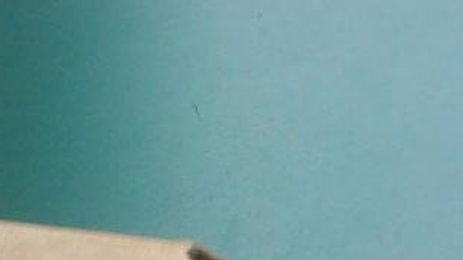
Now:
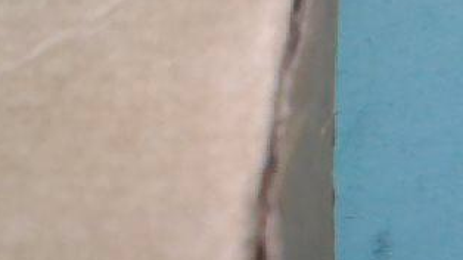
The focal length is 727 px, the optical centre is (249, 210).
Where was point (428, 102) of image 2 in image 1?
[272, 207]
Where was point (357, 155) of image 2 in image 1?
[234, 247]
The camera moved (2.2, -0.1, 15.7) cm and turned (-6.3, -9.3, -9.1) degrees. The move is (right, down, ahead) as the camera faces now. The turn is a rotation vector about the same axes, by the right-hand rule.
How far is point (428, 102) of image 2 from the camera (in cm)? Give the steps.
In image 1: (272, 207)
Lens distortion: small
With the camera's turn undone = (272, 207) rotated by (6.3, 9.3, 9.1) degrees = (399, 139)
Parallax in y = 139 - 102 = 37 px
Pixels from centre = 139 - 210 = -71 px
Depth = (focal length * move down - pixels from centre * move ahead) / parallax = (727 * (-0.1) - (-71) * 15.7) / 37 = (-72.7 - (-1114.7)) / 37 = 1042 / 37 = 28.2 cm
